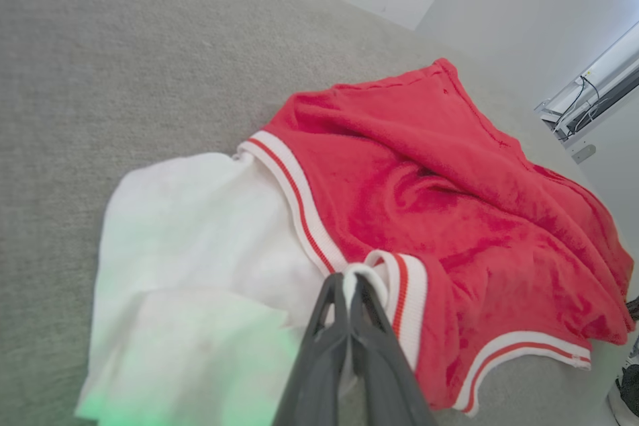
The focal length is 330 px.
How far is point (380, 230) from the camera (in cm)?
16.5
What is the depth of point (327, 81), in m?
0.221
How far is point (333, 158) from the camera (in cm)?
16.5
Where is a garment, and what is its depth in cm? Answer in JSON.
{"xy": [408, 182], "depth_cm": 19.7}
